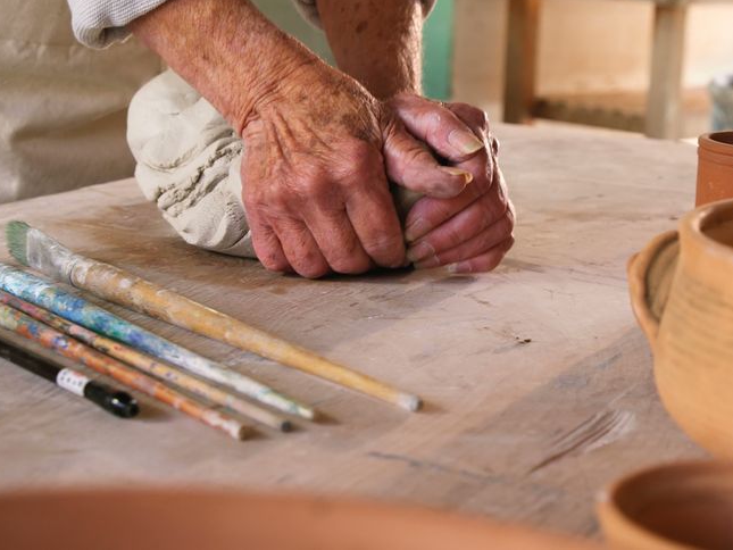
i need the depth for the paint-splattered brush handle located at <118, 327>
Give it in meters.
~1.019 m
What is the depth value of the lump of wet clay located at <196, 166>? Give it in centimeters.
~126.1 cm
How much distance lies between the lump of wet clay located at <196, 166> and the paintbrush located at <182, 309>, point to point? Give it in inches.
~8.8 in
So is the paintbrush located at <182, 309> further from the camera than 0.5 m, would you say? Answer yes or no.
yes
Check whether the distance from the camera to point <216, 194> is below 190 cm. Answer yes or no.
yes
